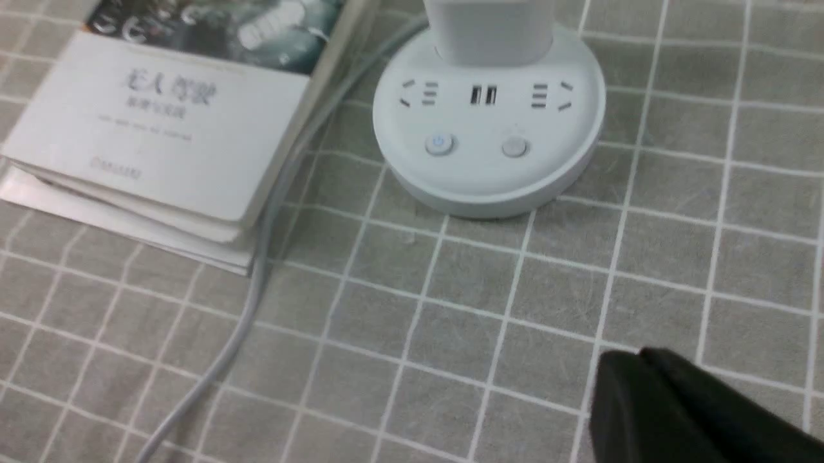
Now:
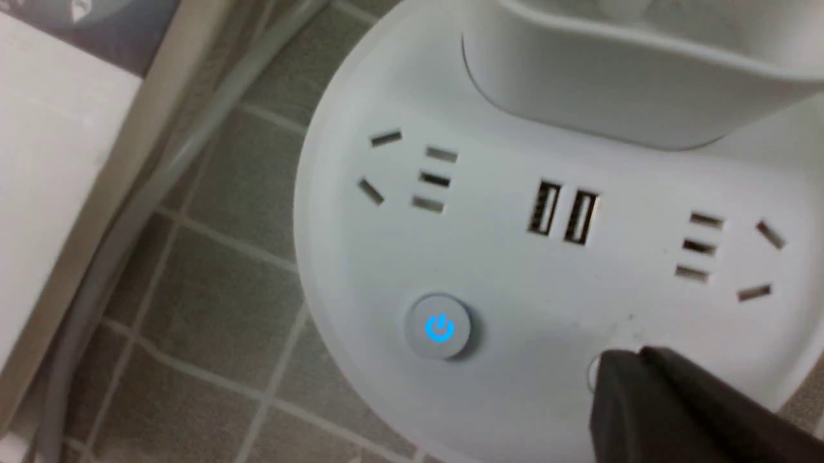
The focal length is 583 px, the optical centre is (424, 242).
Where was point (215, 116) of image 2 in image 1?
[334, 102]
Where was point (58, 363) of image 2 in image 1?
[267, 214]
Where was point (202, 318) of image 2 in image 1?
[332, 190]
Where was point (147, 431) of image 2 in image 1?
[309, 245]
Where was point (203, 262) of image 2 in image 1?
[331, 167]
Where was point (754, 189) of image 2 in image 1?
[556, 72]
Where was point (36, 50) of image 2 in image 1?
[266, 74]
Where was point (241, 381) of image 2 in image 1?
[352, 214]
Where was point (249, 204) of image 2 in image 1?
[350, 139]
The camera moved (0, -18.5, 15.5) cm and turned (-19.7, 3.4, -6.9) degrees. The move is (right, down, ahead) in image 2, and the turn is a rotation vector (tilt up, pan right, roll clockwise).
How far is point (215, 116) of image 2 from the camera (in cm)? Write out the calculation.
Match in image 1: (334, 102)
Lens distortion: small
Without the rotation = (334, 102) rotated by (19.7, -3.4, 6.9) degrees = (314, -157)
Parallax in y = -157 − 116 = -273 px
Pixels from centre = -157 − 242 = -399 px
Depth = (focal length × move down − pixels from centre × move ahead) / parallax = (583 × (-18.5) − (-399) × 15.5) / (-273) = (-10785.5 − (-6184.5)) / (-273) = -4601 / (-273) = 16.9 cm
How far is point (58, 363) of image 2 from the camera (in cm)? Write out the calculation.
Match in image 1: (267, 214)
Lens distortion: small
Without the rotation = (267, 214) rotated by (19.7, -3.4, 6.9) degrees = (231, -25)
Parallax in y = -25 − 363 = -388 px
Pixels from centre = -25 − 242 = -267 px
Depth = (focal length × move down − pixels from centre × move ahead) / parallax = (583 × (-18.5) − (-267) × 15.5) / (-388) = (-10785.5 − (-4138.5)) / (-388) = -6647 / (-388) = 17.1 cm
